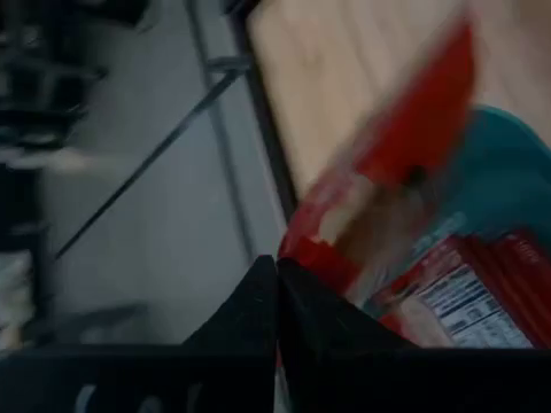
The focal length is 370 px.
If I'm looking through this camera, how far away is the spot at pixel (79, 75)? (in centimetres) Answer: The spot at pixel (79, 75) sits about 274.2 cm away.
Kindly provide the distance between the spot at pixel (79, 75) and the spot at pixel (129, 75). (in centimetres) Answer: Around 49.4 cm, point to point.
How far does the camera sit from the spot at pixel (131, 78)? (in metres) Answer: About 2.549 m.
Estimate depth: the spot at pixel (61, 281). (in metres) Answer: It's 3.709 m away.
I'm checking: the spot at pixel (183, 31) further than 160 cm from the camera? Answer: yes
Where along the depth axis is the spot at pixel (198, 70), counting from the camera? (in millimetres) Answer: Approximately 1988 mm.
